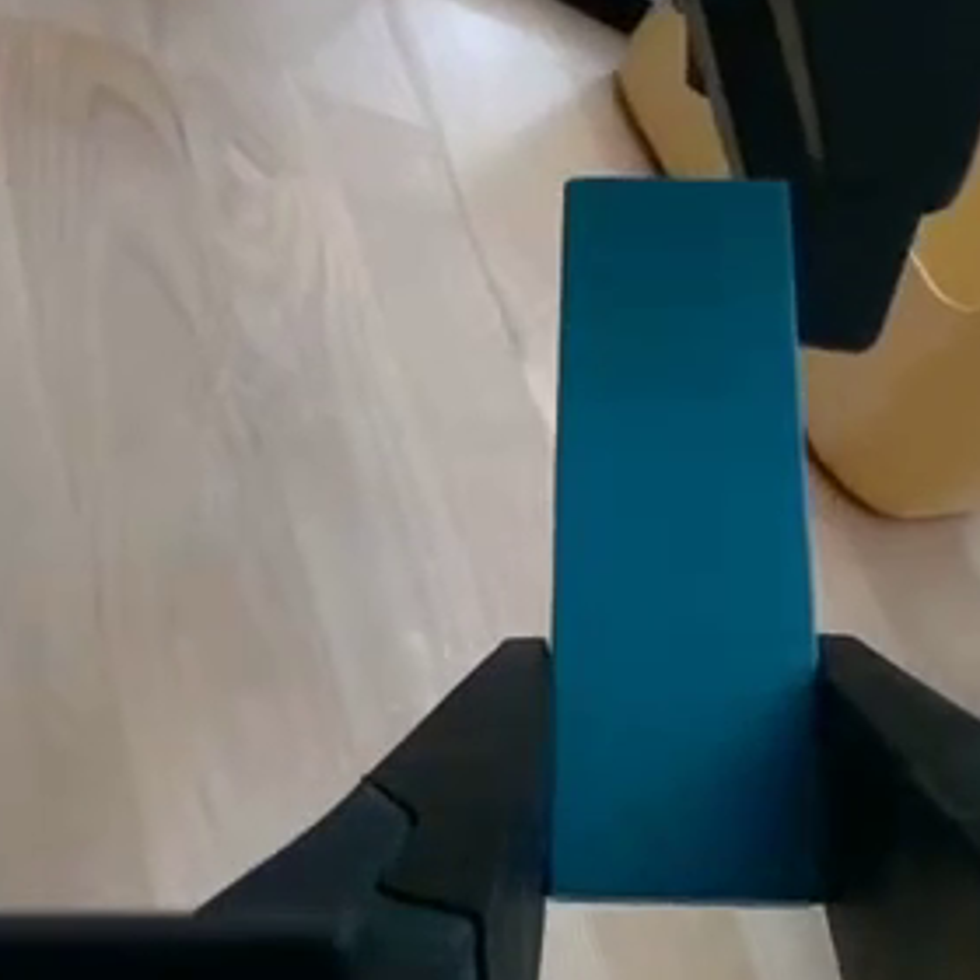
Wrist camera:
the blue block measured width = 22 millimeters
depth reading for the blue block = 93 millimeters
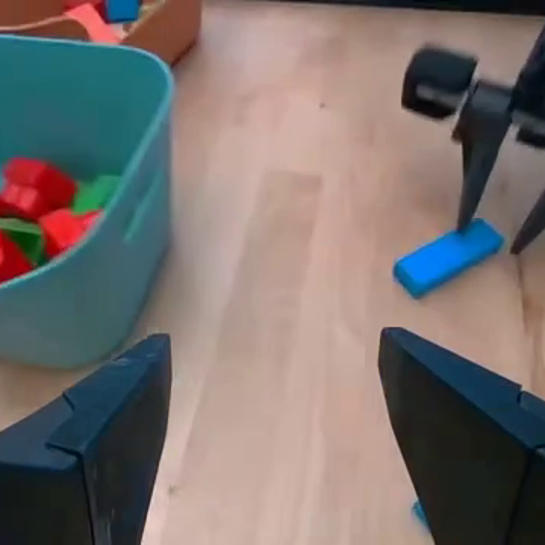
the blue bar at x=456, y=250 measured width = 26 millimeters
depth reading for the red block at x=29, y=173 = 346 millimeters
